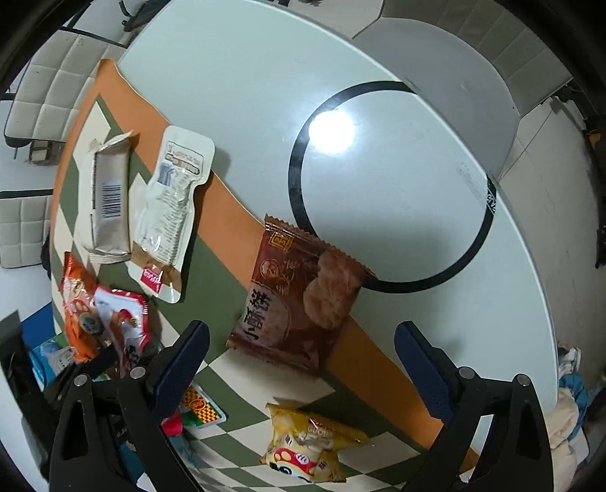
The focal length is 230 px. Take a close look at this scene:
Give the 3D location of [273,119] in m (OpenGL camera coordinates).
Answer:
(-0.015, 0.075, -0.111)

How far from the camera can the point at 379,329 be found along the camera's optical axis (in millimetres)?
125

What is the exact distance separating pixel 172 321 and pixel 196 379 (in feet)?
0.191

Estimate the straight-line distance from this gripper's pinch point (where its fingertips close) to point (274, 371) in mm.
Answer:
49

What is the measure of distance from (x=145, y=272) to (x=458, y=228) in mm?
207

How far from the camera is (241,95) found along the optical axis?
111 mm

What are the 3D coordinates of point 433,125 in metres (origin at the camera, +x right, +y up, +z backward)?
(0.069, 0.070, -0.095)

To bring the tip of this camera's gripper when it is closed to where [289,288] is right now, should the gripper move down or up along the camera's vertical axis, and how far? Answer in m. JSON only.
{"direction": "up", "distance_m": 0.021}

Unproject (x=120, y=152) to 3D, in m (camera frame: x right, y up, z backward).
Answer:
(-0.146, 0.084, -0.132)

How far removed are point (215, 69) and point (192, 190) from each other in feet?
0.280

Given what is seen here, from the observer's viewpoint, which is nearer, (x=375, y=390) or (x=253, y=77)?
(x=253, y=77)

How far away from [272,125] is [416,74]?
0.290 feet

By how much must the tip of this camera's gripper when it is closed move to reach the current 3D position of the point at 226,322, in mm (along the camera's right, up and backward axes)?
(-50, -6, -14)

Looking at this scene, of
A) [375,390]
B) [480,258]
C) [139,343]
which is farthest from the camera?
[139,343]

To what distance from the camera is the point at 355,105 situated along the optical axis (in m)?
0.101

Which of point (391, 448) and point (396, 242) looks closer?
point (396, 242)

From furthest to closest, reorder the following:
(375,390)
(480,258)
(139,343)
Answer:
(139,343), (375,390), (480,258)

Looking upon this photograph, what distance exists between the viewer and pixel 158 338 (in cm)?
16.5

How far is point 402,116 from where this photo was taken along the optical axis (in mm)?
98

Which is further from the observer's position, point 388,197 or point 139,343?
point 139,343

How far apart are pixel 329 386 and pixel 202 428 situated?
0.570ft

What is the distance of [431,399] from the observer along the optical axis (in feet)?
0.221

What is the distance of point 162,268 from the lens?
14.3 centimetres

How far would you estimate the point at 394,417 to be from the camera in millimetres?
138

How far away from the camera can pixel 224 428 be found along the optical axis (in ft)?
0.594

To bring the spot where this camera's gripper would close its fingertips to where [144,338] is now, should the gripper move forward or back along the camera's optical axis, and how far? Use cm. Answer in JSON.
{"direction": "forward", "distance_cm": 2.7}

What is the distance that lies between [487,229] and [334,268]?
0.092 metres
